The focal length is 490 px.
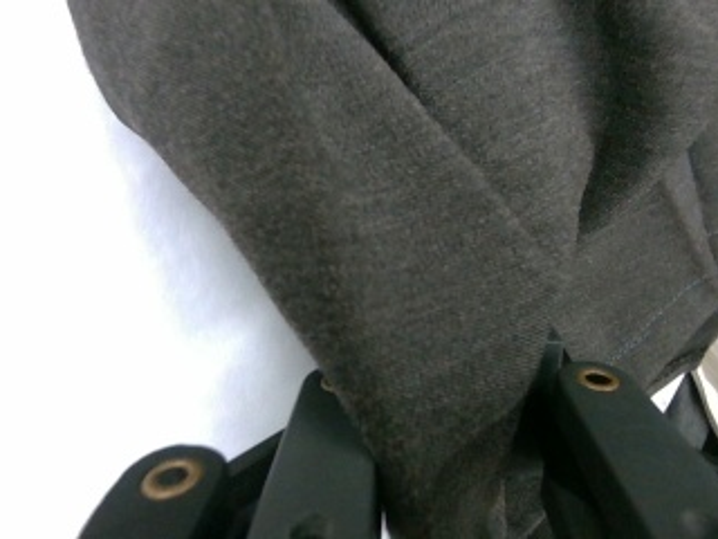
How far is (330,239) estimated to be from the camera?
66 millimetres

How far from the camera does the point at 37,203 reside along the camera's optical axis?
4.82 inches

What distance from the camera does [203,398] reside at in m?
0.125

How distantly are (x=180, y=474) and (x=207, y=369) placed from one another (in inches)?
2.62

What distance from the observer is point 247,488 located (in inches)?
2.61

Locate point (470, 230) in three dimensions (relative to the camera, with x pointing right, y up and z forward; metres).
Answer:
(0.017, 0.006, 0.073)

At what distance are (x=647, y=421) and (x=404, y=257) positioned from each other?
0.128ft

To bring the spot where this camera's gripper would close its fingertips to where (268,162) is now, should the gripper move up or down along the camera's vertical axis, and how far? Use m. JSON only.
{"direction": "up", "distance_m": 0.022}

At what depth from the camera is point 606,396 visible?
0.215ft

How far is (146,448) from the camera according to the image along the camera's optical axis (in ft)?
0.390

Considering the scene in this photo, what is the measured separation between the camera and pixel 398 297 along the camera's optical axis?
0.225 ft

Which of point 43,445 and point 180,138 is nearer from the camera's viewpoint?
point 180,138

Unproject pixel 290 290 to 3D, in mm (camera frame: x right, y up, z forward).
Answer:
(-9, -3, 67)

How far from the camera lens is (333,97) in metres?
0.070

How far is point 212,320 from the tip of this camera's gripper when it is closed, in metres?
0.060

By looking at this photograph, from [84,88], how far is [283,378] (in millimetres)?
92

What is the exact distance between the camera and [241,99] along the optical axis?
0.218 ft

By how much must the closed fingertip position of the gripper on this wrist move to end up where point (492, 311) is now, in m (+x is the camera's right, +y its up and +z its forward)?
(0.001, 0.001, -0.040)

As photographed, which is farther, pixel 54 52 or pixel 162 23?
pixel 54 52

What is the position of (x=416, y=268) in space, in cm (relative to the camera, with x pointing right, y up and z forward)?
(0.8, 0.0, 7.0)

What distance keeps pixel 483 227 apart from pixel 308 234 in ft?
0.088

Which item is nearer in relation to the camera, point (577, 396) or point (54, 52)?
point (577, 396)

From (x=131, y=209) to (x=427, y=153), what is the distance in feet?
0.292

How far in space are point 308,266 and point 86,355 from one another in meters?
0.080
